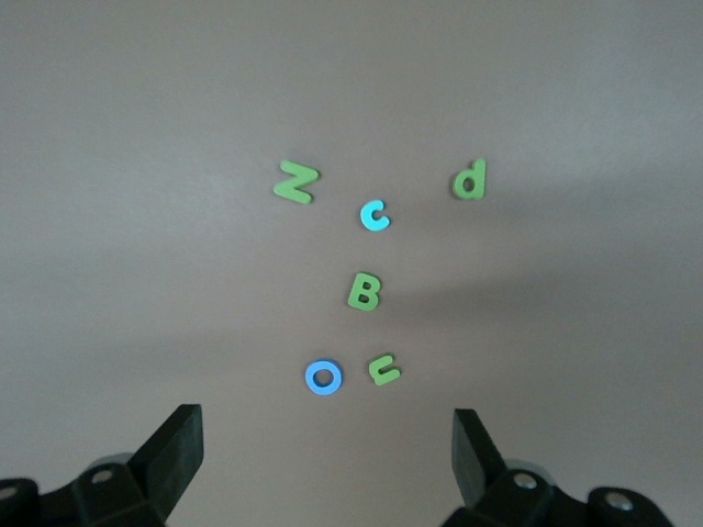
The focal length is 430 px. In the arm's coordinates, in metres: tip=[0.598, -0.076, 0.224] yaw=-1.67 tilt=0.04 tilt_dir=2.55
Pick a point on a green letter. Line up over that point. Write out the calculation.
Green letter: pixel (367, 286)
Where the gripper would land: (348, 308)
Gap right in the picture ≈ 0.018 m
Gap up in the picture ≈ 0.020 m
Picture right, in the arm's axes = (cos(yaw), sin(yaw)) = (cos(-1.67), sin(-1.67)) = (-0.099, -0.995)
Picture up, in the arm's axes = (-sin(yaw), cos(yaw)) = (0.995, -0.099)
Move = gap right × picture right + gap up × picture up = 0.018 × (-0.099, -0.995) + 0.020 × (0.995, -0.099) = (0.018, -0.020) m
Goal = tip + move = (0.598, -0.076) + (0.018, -0.020) = (0.616, -0.096) m
Distance to move = √(0.018² + (-0.020)²) = 0.027 m
Lined up to begin with (within 0.02 m)? 0.027 ≥ 0.02, so no
